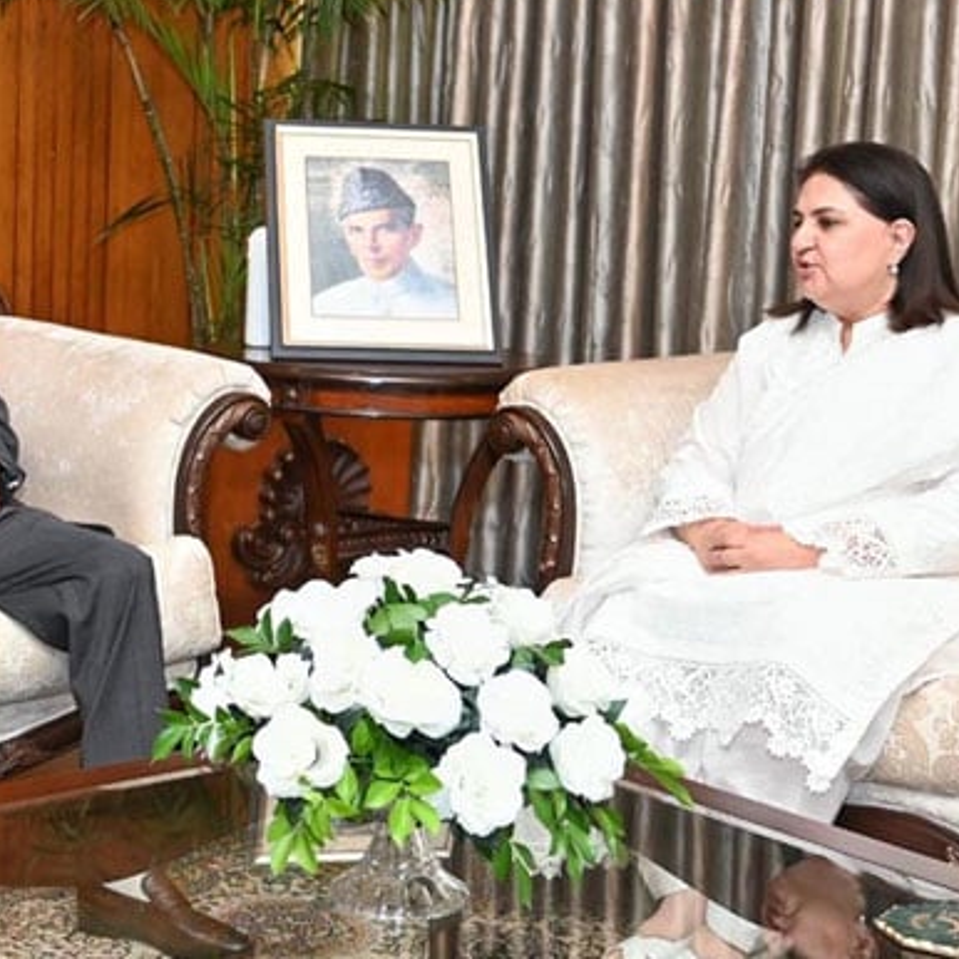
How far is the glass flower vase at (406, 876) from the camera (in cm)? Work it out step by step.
Edges: (328, 890), (467, 890)
Physical size ≈ 13.9 cm
Size in pixels = 467 − 328 = 139 px
Focal length ≈ 2250 px
Distance = focal length × physical size ÷ size in pixels = 2250 × 13.9 ÷ 139 = 225.0 cm
